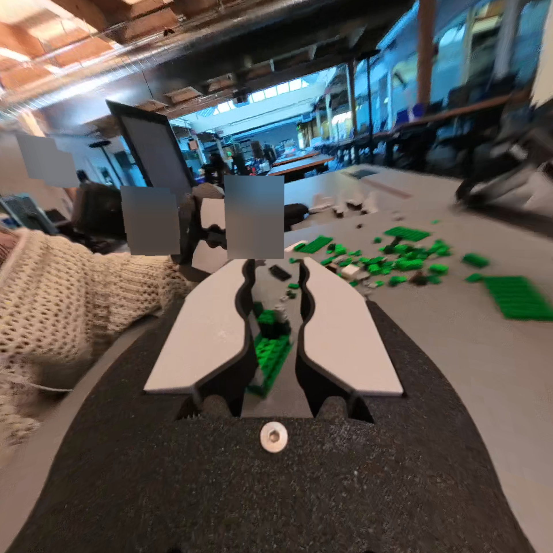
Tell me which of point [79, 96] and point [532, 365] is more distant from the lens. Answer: Point [79, 96].
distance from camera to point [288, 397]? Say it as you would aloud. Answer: One hundred eighty-five millimetres.
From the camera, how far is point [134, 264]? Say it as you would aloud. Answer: Three hundred forty-four millimetres.
